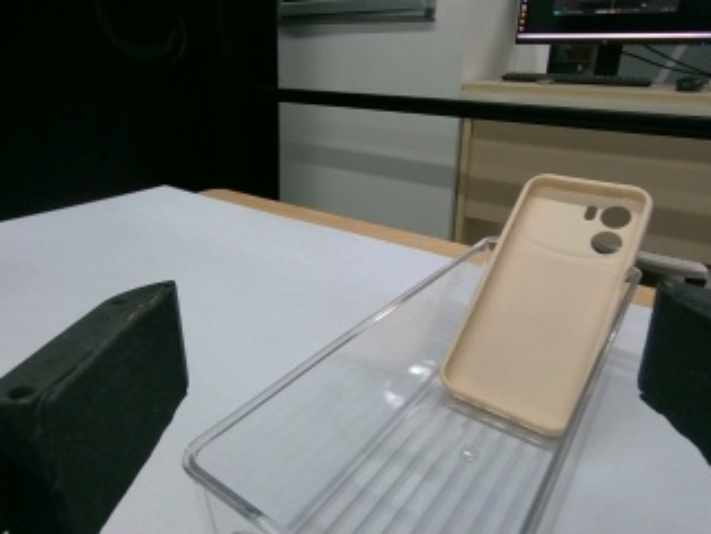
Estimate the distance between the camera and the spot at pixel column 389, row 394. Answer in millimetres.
Approximately 262mm
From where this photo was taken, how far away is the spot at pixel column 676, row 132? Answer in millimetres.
Approximately 918mm
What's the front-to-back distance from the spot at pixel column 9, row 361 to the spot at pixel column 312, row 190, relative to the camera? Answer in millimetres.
Approximately 1604mm
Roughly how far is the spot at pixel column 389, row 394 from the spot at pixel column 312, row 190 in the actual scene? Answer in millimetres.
Approximately 1711mm
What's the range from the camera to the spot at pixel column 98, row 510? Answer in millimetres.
Approximately 66mm
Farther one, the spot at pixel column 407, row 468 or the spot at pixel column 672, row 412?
The spot at pixel column 407, row 468
